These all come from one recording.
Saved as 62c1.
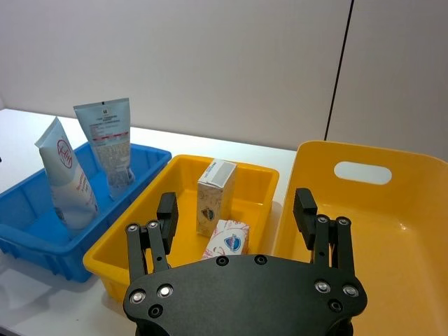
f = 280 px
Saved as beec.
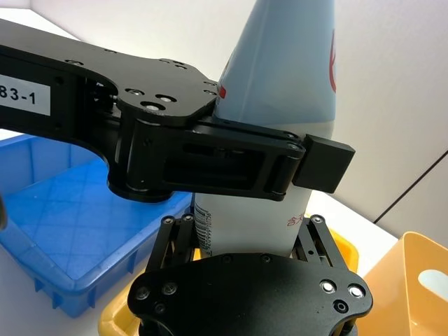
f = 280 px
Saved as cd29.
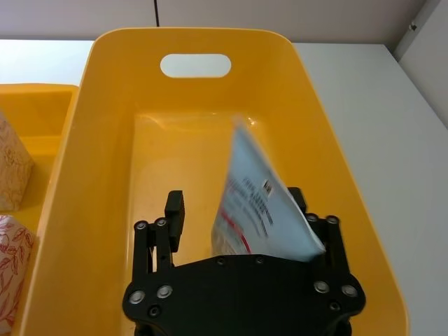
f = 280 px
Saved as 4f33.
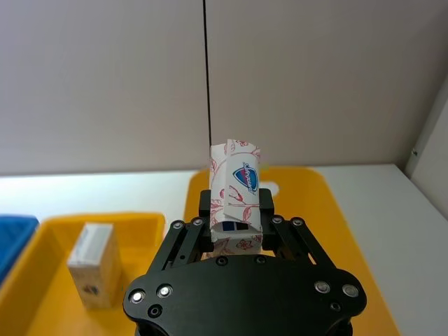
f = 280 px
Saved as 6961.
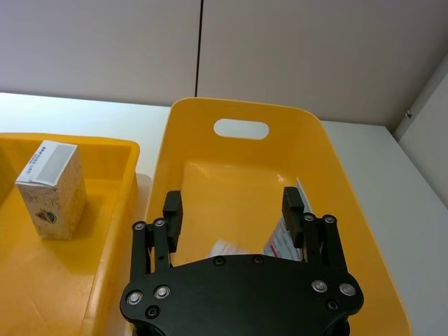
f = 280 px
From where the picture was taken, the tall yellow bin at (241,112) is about 14 inches away.
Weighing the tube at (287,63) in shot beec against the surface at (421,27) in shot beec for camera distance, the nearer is the tube at (287,63) in shot beec.
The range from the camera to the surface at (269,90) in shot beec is 3 inches.
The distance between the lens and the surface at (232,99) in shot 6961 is 20 inches.
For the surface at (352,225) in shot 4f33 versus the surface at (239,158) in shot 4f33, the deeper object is the surface at (352,225) in shot 4f33.
